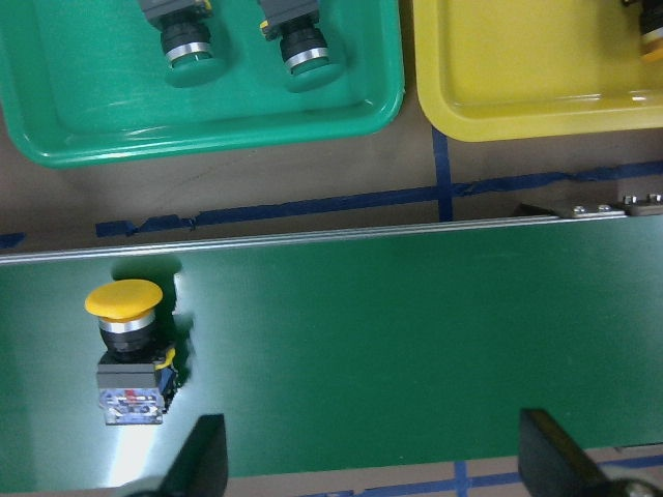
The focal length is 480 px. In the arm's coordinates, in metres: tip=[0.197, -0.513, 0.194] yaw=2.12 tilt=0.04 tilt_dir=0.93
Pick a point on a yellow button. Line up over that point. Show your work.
Yellow button: pixel (125, 299)
Going straight down, the gripper lands at: (350, 313)
Error right in the picture: about -0.123 m
Error up in the picture: about 0.018 m
Picture right, in the arm's axes = (cos(yaw), sin(yaw)) = (cos(2.12), sin(2.12)) = (-0.522, 0.853)
Picture up, in the arm's axes = (-sin(yaw), cos(yaw)) = (-0.853, -0.522)
Move = error right * picture right + error up * picture up = -0.123 * (-0.522, 0.853) + 0.018 * (-0.853, -0.522) = (0.049, -0.114) m
New position = tip + move = (0.197, -0.513) + (0.049, -0.114) = (0.246, -0.627) m
Distance to move = sqrt(0.049^2 + (-0.114)^2) = 0.124 m
Lined up before the move (within 0.02 m)? 0.124 >= 0.02, so no
